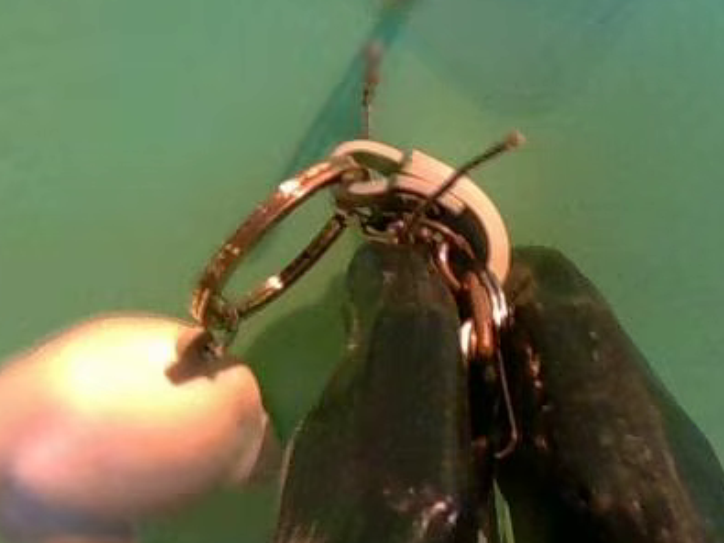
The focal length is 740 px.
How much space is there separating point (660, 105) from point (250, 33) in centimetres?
6.2

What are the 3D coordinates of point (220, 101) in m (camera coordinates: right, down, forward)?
(-0.022, -0.027, 0.118)

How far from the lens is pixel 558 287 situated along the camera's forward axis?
86 mm

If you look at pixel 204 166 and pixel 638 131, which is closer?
pixel 638 131

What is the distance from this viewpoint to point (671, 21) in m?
0.089

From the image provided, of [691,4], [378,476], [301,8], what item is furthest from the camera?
[301,8]

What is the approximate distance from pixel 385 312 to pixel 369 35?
49mm

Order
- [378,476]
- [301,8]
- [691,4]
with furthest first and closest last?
[301,8] > [691,4] > [378,476]

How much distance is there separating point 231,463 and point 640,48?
76mm

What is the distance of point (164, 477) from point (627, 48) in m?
0.081

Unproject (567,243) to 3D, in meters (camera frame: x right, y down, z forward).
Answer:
(0.027, -0.004, 0.096)

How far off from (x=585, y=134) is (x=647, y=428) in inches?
1.78

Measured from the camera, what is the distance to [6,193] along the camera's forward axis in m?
0.143

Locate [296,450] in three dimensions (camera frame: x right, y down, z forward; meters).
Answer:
(-0.006, 0.015, 0.066)

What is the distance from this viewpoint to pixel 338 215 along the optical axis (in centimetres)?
10.8

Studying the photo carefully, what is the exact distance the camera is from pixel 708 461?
0.063 m

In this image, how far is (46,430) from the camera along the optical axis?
9.7 centimetres

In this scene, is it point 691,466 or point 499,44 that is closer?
point 691,466

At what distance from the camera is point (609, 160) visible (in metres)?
0.094

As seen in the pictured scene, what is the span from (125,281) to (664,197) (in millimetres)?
87

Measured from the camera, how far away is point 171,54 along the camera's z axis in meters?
0.122

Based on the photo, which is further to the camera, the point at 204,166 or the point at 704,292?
the point at 204,166

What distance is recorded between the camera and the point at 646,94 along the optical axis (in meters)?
0.092
